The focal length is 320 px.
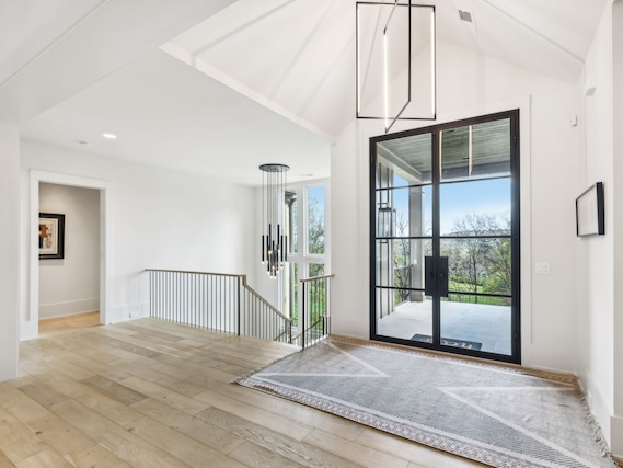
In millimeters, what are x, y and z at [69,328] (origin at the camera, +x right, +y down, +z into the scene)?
(-4002, 1557, 5368)

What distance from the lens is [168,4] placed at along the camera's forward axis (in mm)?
1633

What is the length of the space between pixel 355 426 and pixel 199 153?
4.65m

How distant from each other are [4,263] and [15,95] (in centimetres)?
163

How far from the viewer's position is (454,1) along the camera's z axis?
3083 mm

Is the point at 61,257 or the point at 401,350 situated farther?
the point at 61,257

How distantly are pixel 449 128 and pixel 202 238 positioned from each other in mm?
5579

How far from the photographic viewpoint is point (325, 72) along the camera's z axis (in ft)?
12.4

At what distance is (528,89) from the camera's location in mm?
3437

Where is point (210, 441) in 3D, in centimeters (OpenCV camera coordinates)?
(-69, 142, 222)

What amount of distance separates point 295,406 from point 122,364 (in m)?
2.22

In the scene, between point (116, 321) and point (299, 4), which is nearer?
point (299, 4)

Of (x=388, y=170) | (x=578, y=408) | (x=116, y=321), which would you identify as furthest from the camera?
(x=116, y=321)

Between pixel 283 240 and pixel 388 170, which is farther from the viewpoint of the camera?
pixel 283 240

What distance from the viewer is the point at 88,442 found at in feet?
7.31

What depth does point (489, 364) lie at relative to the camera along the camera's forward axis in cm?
352

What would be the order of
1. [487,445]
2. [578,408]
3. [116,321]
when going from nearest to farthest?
[487,445] → [578,408] → [116,321]

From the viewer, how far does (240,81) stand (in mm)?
3255

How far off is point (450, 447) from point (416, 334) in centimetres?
202

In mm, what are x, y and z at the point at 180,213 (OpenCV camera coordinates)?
(-2758, -440, 6789)

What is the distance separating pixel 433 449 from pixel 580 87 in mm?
3497

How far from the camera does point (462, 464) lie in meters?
2.00

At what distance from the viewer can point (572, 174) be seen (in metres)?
3.19
